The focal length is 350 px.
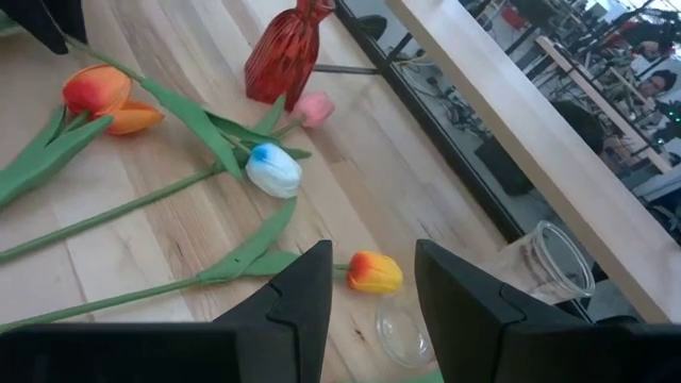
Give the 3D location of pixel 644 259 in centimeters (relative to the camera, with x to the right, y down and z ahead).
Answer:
(22.7, 4.9, 25.5)

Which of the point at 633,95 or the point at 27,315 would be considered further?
the point at 633,95

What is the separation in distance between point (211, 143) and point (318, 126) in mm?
148

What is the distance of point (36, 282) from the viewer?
173mm

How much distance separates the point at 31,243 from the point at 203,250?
88 millimetres

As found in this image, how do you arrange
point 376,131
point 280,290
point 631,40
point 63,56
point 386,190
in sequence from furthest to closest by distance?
point 631,40 → point 376,131 → point 386,190 → point 63,56 → point 280,290

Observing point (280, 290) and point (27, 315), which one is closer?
point (280, 290)

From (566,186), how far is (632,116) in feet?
10.20

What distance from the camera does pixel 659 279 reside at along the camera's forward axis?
0.808ft

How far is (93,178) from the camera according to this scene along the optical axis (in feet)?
0.71

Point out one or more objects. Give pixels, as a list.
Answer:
- clear glass vase [553,261]

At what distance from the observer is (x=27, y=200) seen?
0.19m

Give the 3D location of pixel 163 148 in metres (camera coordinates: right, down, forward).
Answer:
(-0.133, -0.033, 0.256)

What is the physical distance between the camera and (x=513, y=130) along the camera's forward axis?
26.1cm

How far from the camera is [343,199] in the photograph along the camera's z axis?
0.33 meters

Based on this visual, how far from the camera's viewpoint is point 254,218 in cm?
26.7

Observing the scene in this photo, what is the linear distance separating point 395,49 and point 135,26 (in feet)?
1.15

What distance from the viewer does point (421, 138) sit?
498 millimetres
